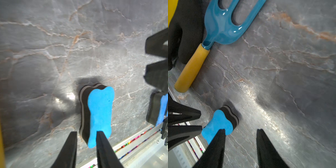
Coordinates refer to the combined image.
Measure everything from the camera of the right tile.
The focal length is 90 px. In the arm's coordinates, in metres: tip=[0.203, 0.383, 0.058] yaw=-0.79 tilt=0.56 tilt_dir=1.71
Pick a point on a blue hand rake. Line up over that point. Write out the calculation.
Blue hand rake: at (221, 29)
Spot straight below the gripper: (255, 114)
Gap right in the image ≈ -0.051 m
Gap up in the image ≈ 0.114 m
Image right, in the arm's axes = (cos(yaw), sin(yaw)) = (cos(-0.79), sin(-0.79)) = (0.704, -0.710)
Image up, in the arm's axes = (-sin(yaw), cos(yaw)) = (0.710, 0.704)
Move = gap right * image right + gap up * image up = -0.051 * (0.704, -0.710) + 0.114 * (0.710, 0.704) = (0.045, 0.116) m
Goal = tip + move = (0.203, 0.383) + (0.045, 0.116) = (0.248, 0.499) m
Length of the move = sqrt(0.045^2 + 0.116^2) = 0.124 m
Lined up before moving (within 0.02 m)? 0.124 >= 0.02, so no
